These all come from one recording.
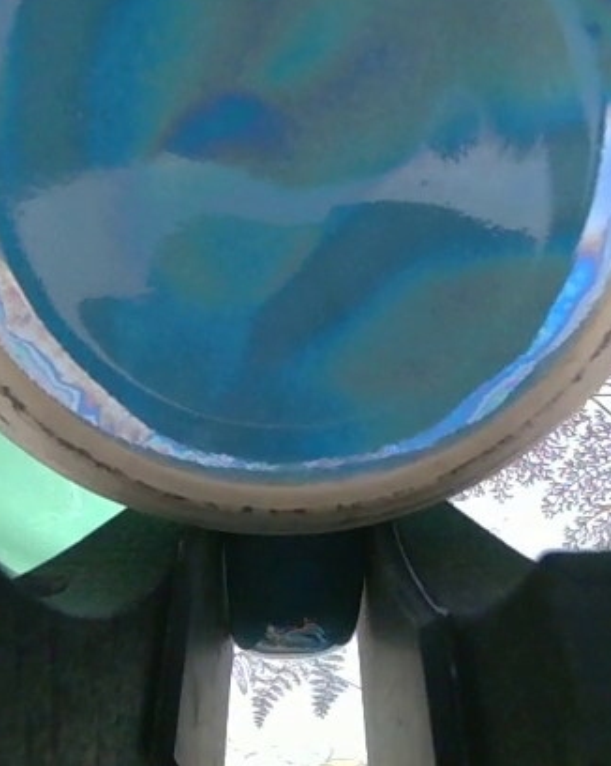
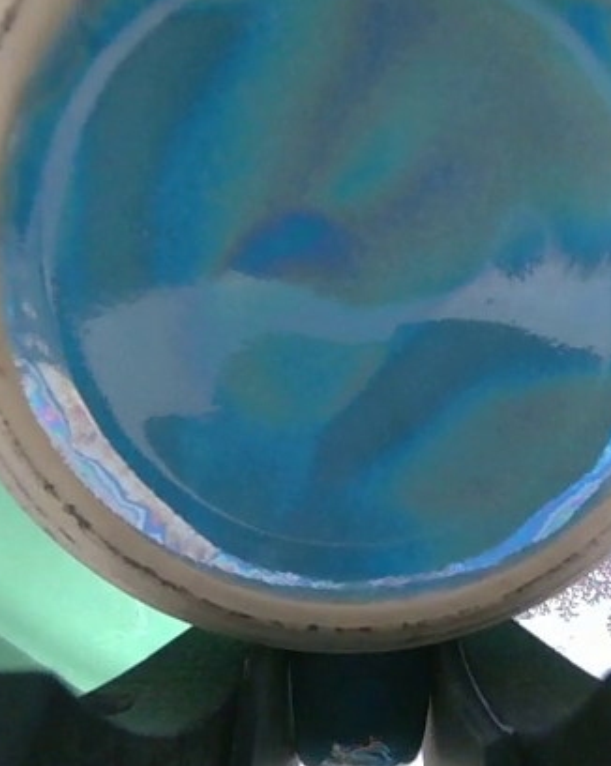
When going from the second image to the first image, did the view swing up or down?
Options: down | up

down

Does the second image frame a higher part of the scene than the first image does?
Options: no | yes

yes

